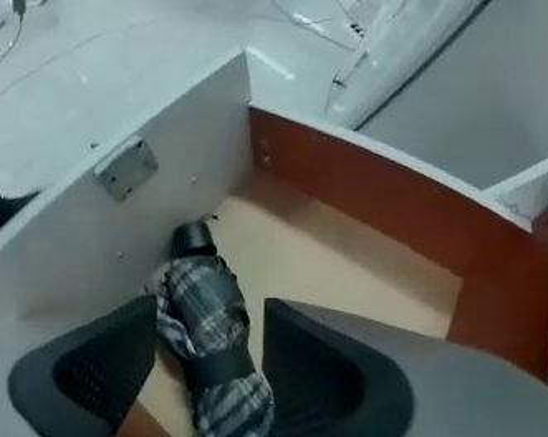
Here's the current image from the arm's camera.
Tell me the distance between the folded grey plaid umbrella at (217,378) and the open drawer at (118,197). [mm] 152
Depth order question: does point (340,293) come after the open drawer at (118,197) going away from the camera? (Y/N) Y
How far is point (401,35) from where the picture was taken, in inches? 20.8
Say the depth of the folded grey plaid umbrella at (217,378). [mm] 174
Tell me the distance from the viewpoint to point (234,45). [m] 0.932
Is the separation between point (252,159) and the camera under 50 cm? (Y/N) Y
